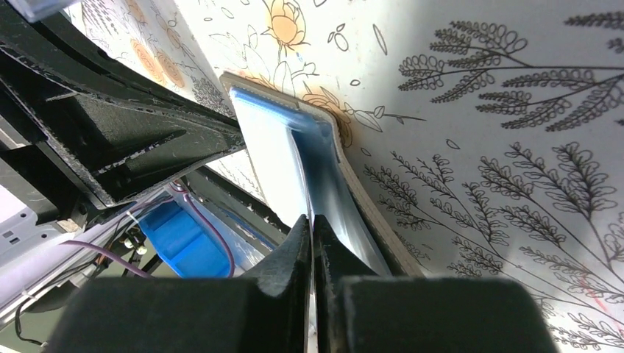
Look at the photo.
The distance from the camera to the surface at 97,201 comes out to 16.6 cm.
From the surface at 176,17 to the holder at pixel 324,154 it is 10.7 cm.
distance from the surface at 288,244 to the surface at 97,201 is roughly 12.3 cm
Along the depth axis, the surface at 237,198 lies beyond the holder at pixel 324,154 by 20.0 cm.
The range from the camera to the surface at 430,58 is 8.0 cm.
